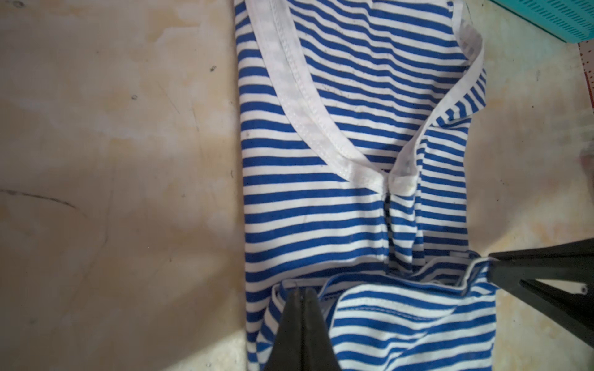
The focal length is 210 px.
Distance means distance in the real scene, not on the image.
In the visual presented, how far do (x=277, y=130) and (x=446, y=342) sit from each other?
0.170 m

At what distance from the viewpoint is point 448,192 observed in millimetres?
171

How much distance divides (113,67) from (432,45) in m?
0.223

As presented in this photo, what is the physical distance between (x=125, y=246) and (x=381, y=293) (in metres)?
0.129

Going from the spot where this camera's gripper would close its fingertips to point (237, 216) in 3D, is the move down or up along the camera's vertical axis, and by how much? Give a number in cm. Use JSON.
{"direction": "up", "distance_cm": 3.3}

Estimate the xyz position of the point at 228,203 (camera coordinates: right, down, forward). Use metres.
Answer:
(-0.037, 0.010, 0.112)

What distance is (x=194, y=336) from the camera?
10.1cm

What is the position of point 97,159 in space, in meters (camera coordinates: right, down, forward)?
(-0.089, -0.010, 0.092)

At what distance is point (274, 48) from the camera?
0.118 meters

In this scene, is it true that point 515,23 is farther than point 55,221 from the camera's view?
Yes

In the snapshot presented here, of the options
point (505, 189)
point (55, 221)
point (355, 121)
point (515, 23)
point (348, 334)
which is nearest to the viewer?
point (55, 221)

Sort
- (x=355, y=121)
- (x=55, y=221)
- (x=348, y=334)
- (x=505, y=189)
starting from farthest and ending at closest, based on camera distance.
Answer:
(x=505, y=189)
(x=355, y=121)
(x=348, y=334)
(x=55, y=221)

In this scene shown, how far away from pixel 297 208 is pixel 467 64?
0.653ft

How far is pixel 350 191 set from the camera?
130 millimetres

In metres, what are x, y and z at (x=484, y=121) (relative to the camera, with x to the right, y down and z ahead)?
(0.201, -0.063, 0.224)

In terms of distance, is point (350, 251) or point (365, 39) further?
point (365, 39)

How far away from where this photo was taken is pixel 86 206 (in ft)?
0.292

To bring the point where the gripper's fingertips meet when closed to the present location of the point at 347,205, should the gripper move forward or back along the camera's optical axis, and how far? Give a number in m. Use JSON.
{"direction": "forward", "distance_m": 0.033}

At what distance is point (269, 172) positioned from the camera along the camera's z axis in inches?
4.49

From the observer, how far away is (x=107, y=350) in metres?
0.088

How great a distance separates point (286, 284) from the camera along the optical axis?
0.111 metres

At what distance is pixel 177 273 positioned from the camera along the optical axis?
10.1 centimetres

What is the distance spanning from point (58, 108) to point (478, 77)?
271 mm

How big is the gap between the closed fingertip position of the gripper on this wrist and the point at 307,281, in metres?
0.021

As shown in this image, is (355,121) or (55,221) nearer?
(55,221)

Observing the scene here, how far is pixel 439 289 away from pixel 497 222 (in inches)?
6.32

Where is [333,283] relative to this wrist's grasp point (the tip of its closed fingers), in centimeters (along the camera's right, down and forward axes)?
(1.9, 0.1, 1.9)
